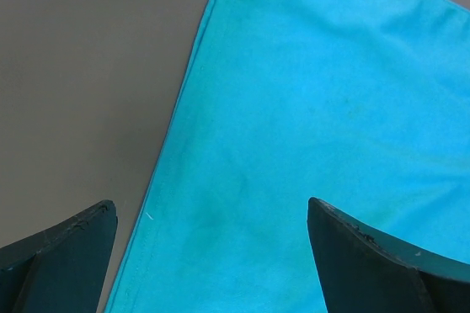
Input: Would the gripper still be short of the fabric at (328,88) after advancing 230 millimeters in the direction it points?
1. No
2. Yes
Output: 1. No
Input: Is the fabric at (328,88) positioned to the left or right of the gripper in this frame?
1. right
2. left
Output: 1. right
